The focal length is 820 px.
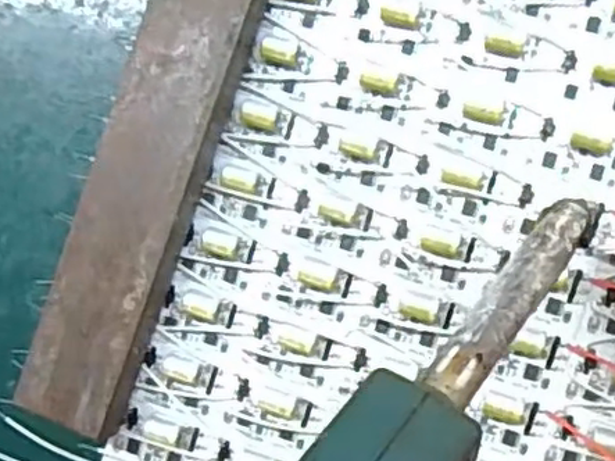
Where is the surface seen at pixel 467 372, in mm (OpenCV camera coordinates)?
(36, 33, 187)

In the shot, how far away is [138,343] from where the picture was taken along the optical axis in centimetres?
27.2

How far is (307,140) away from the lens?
280 millimetres

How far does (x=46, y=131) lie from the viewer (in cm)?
29.6

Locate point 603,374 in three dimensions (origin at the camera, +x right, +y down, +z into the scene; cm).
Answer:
(9.4, 4.6, 26.1)

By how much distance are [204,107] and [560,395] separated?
0.147 m

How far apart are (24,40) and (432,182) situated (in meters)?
0.154

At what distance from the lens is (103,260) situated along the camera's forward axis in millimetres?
271

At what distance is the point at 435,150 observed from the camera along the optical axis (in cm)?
27.3

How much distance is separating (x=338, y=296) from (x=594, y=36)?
117 millimetres

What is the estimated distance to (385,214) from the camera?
0.900 ft

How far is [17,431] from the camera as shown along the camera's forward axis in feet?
0.938

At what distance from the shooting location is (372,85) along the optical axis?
10.74 inches

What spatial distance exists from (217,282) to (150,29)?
0.086 m

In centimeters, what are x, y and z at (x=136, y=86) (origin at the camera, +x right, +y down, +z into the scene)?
(-5.6, -4.7, 27.5)

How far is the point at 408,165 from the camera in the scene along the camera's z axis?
0.275m

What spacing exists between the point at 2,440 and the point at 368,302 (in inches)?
5.46

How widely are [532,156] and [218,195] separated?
0.105 metres
